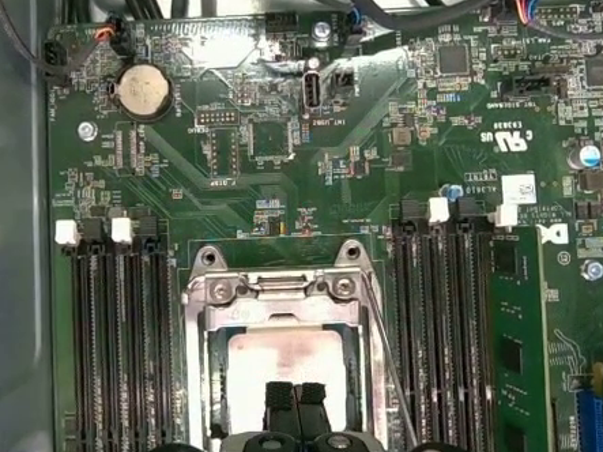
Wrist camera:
the spot at column 4, row 263 or the cover at column 276, row 293 farther away = the cover at column 276, row 293
the cpu at column 290, row 356 distance from lens = 20.3cm
the spot at column 502, row 138 range from camera = 21.5cm
the spot at column 72, row 441 depth (from camera) = 20.5cm
camera-to-spot at column 464, row 199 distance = 19.6cm
the spot at column 554, row 98 depth (from camera) = 21.7cm
